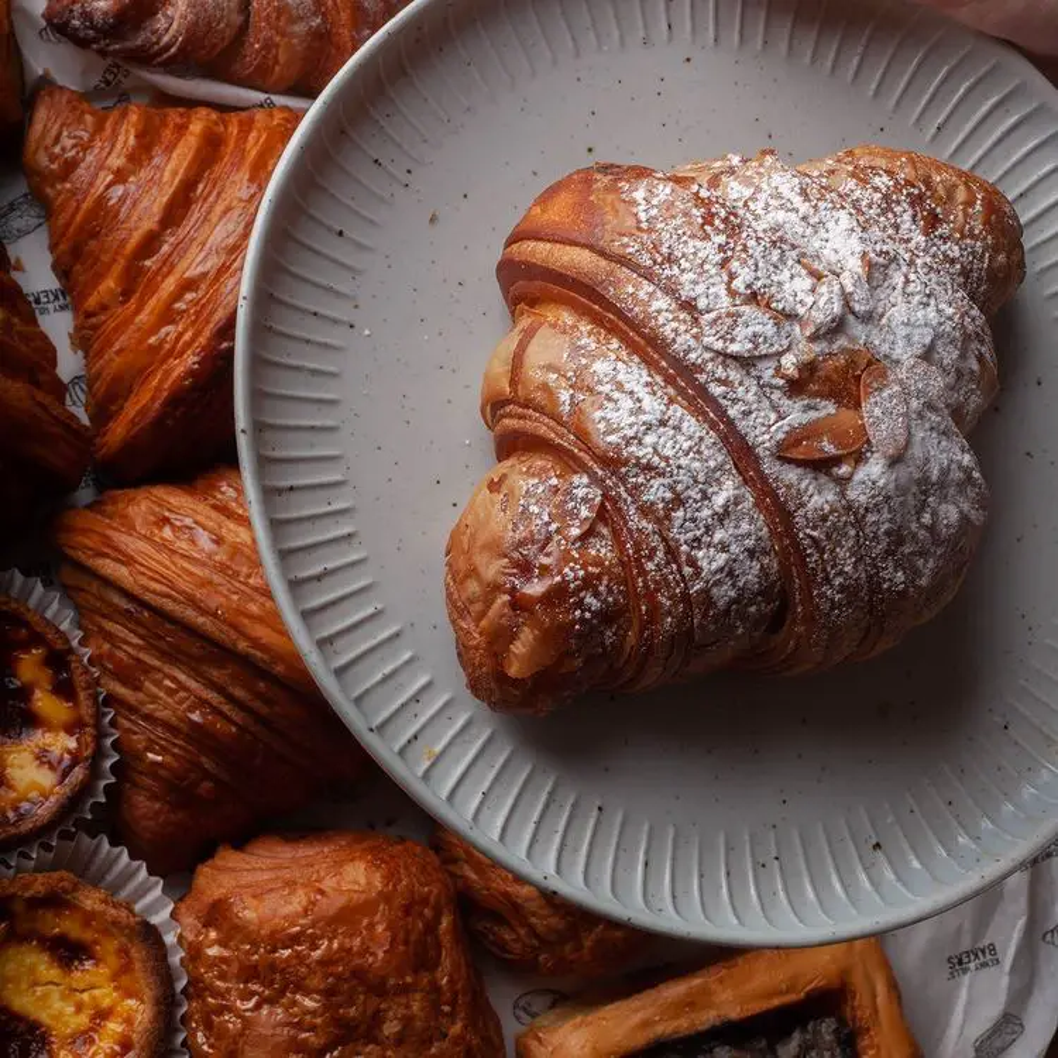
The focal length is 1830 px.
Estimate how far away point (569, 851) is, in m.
0.412
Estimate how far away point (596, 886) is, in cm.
41.0
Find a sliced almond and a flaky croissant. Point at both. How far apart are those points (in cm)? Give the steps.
Sliced almond: pixel (885, 411), depth ≈ 38.3 cm
Flaky croissant: pixel (730, 422), depth ≈ 37.6 cm
Offset in the image plane ≈ 3.3 cm
Depth offset = 38.3 - 37.6 = 0.7 cm
Distance = sqrt(offset in the image plane^2 + depth offset^2) = sqrt(3.3^2 + 0.7^2) = 3.4 cm
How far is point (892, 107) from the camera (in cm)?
44.3
